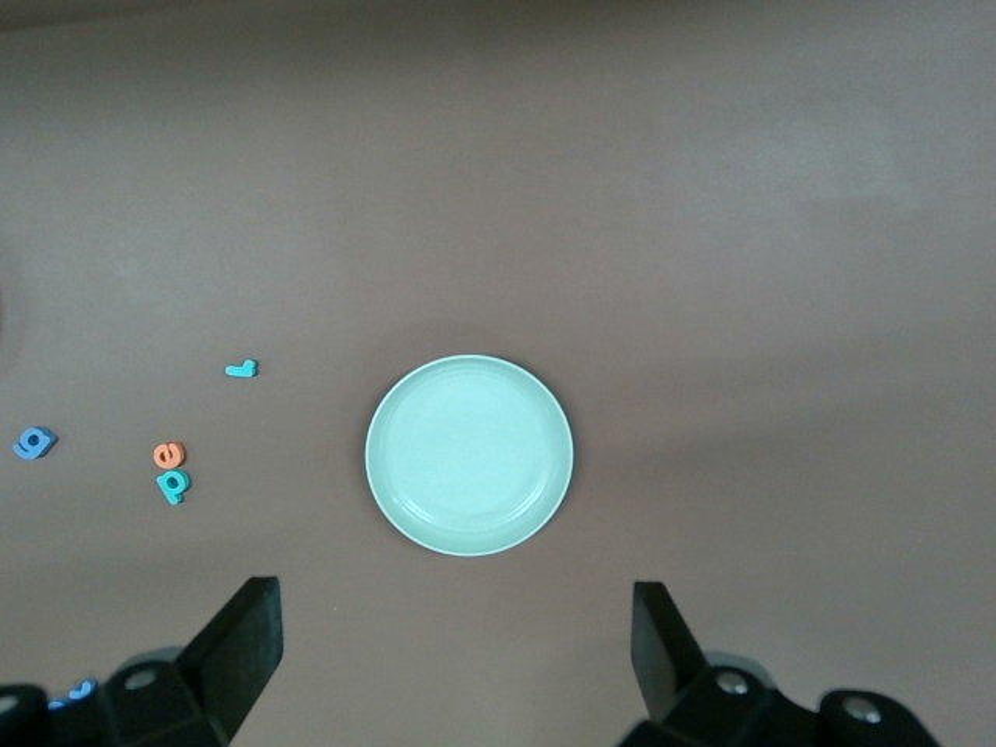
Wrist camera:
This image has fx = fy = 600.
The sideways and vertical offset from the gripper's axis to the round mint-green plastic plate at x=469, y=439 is 17 millimetres to the left and 53 millimetres down.
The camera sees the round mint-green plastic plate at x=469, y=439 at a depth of 594 millimetres.
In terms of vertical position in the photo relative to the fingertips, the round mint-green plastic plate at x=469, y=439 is further up.
